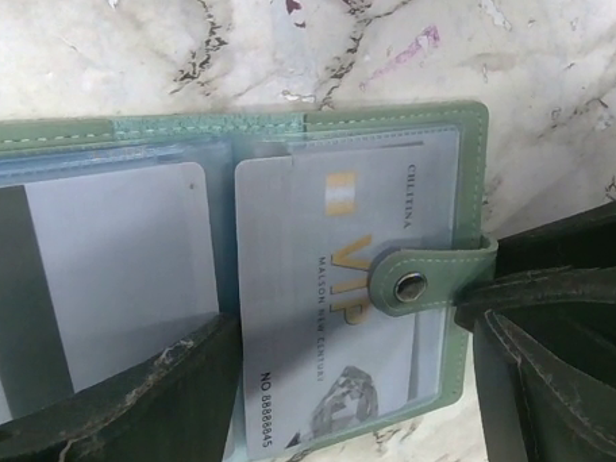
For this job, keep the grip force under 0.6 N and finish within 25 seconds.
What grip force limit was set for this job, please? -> 0.6 N
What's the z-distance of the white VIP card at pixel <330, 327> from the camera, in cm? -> roughly 16.5 cm
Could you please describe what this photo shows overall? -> An open green card holder with clear pockets lies on a marble-patterned surface. A silver-grey card with gold VIP lettering sits in the right-hand pocket, partly covered by a strap with a metal snap. Black gripper fingers reach in from the right and the bottom of the view.
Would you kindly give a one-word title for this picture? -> Cardholder
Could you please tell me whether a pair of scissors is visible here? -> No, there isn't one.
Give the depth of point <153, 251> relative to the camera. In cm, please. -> roughly 14.0 cm
